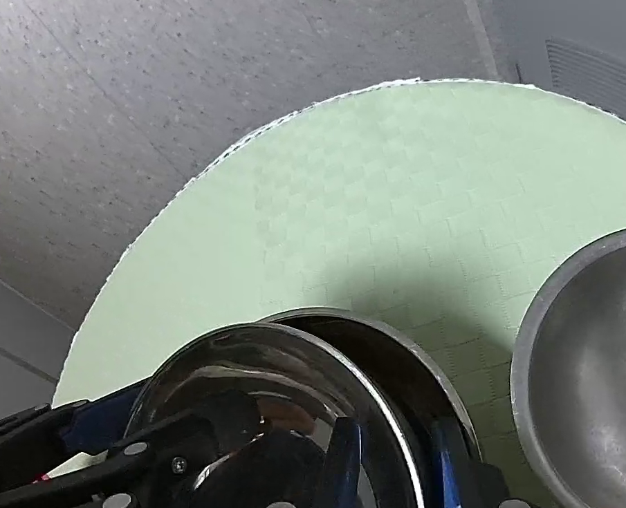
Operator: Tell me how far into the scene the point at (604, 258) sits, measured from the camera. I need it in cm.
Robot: 13.4
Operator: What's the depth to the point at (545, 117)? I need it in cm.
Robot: 24.8
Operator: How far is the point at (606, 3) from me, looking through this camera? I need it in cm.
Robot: 87.9
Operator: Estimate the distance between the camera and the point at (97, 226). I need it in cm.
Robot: 143.5
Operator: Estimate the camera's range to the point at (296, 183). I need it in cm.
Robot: 34.3
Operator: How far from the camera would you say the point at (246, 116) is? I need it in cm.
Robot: 138.5
